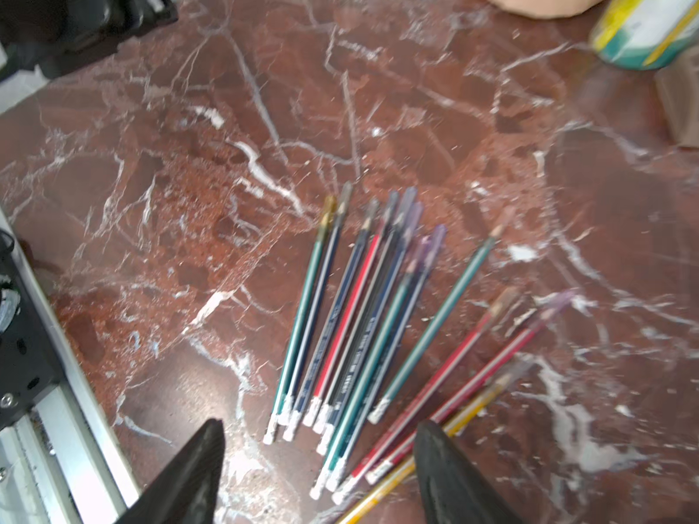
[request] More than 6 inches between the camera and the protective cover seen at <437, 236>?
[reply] yes
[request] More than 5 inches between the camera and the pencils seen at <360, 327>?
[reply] yes
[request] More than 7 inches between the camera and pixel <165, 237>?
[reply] yes
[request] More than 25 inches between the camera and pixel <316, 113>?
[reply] no
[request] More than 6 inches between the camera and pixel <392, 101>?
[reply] yes
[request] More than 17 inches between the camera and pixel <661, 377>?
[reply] no
